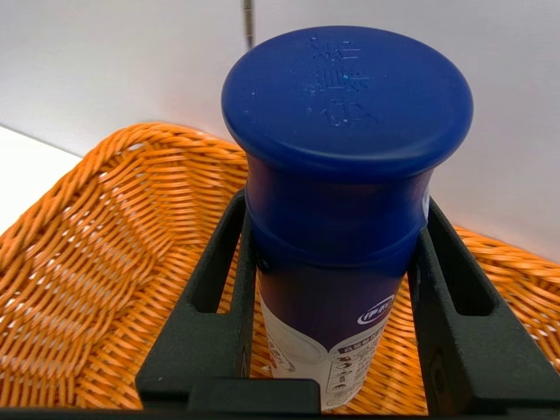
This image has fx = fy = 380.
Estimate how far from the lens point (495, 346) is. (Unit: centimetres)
6.4 centimetres, roughly.

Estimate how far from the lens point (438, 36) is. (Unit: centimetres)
14.0 centimetres, roughly.

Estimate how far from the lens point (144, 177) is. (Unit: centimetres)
24.2 centimetres, roughly.

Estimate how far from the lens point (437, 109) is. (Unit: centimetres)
7.0 centimetres, roughly.

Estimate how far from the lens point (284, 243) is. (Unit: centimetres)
8.6 centimetres, roughly.

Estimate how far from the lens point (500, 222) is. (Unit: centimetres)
19.6 centimetres, roughly.

